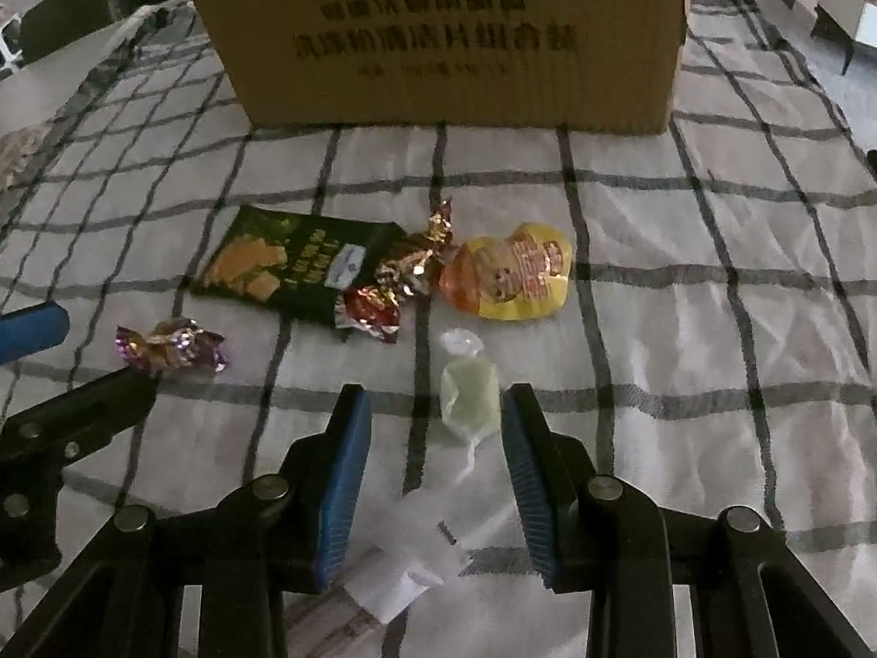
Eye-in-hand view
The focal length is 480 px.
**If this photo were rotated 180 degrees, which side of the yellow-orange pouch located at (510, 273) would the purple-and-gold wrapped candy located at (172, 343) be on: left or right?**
right

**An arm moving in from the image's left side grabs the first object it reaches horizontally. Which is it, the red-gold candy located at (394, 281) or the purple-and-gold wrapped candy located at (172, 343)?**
the purple-and-gold wrapped candy

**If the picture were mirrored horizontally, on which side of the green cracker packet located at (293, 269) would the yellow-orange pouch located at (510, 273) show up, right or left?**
left

